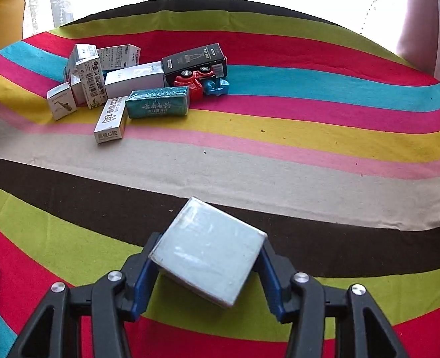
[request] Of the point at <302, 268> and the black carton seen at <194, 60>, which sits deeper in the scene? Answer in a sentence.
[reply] Of the point at <302, 268> and the black carton seen at <194, 60>, the camera is farther from the black carton seen at <194, 60>.
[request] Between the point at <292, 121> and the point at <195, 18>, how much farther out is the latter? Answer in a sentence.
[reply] The point at <195, 18> sits deeper in the scene than the point at <292, 121>, by 5.5 centimeters.
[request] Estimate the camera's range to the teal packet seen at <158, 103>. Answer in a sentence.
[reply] Measured from the camera, the teal packet seen at <158, 103> is 20.8 centimeters away.
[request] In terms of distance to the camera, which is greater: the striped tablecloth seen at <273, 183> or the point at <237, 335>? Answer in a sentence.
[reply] When the striped tablecloth seen at <273, 183> and the point at <237, 335> are compared by camera distance, the farther is the striped tablecloth seen at <273, 183>.
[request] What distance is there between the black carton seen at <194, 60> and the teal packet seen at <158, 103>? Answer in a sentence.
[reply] Taking depth into account, the black carton seen at <194, 60> and the teal packet seen at <158, 103> are 8.0 centimeters apart.
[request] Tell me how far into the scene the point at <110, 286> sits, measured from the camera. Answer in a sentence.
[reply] In this image, the depth of the point at <110, 286> is roughly 6.3 centimeters.
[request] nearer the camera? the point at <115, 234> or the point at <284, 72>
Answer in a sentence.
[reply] In the comparison between the point at <115, 234> and the point at <284, 72>, the closer to the camera is the point at <115, 234>.
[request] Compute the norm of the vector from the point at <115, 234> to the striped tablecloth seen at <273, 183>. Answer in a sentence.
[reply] Measured point to point, the point at <115, 234> and the striped tablecloth seen at <273, 183> are 12.3 centimeters apart.
